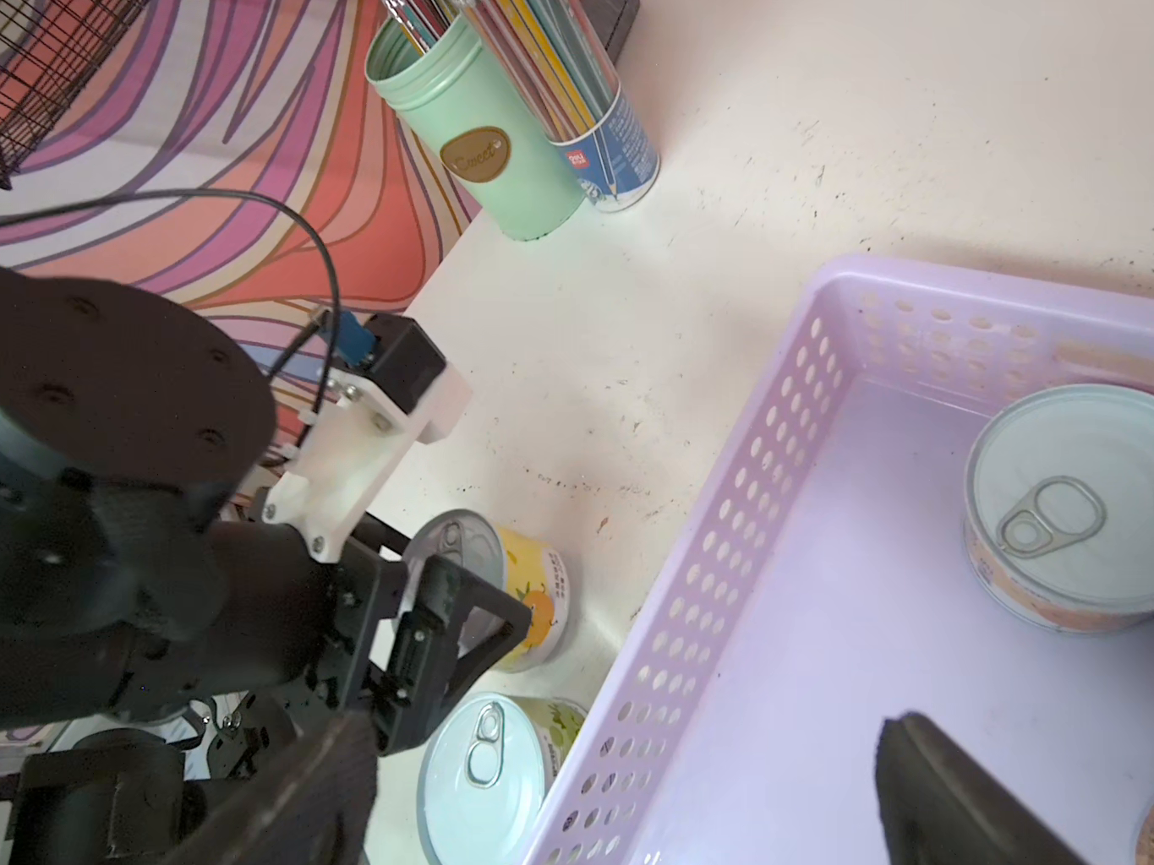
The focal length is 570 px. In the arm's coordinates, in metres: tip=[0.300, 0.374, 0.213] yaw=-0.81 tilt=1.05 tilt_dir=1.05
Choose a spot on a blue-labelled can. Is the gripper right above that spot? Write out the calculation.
Blue-labelled can: at (614, 160)
Going straight down, the gripper lands at: (834, 763)
Error right in the picture ≈ -0.096 m
Error up in the picture ≈ 0.370 m
Picture right, in the arm's axes = (cos(yaw), sin(yaw)) = (cos(-0.81), sin(-0.81)) = (0.689, -0.724)
Picture up, in the arm's axes = (-sin(yaw), cos(yaw)) = (0.724, 0.689)
Move = error right * picture right + error up * picture up = -0.096 * (0.689, -0.724) + 0.370 * (0.724, 0.689) = (0.202, 0.324) m
Target = tip + move = (0.300, 0.374) + (0.202, 0.324) = (0.502, 0.698) m
Length of the move = sqrt(0.202^2 + 0.324^2) = 0.382 m
Lined up (within 0.02 m)? 0.382 >= 0.02, so no
